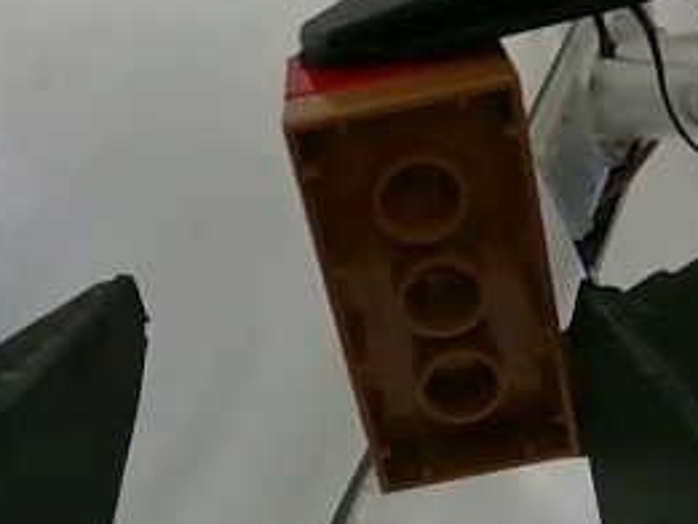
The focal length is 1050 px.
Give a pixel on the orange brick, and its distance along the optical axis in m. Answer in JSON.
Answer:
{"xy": [434, 274], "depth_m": 0.152}

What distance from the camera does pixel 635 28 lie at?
24.93 inches

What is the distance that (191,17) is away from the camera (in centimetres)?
37.8

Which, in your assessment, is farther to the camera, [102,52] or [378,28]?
[102,52]

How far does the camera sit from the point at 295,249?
43.4 cm

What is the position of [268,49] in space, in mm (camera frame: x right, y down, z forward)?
(-32, -85, 413)

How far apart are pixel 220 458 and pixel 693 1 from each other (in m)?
0.527

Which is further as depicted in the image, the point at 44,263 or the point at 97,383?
the point at 44,263

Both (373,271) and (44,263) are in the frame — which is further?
(44,263)

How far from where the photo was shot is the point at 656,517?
0.343 feet

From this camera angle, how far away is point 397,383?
0.160 m

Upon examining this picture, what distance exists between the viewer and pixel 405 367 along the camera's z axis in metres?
0.159

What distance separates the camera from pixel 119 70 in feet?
1.161

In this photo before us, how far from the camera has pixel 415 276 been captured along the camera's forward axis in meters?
0.148

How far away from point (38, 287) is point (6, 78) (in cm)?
6.6

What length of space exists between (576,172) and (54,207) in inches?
14.97

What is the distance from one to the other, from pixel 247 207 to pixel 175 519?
11.8cm

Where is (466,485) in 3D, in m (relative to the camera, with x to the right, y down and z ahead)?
(0.061, 0.114, 0.549)
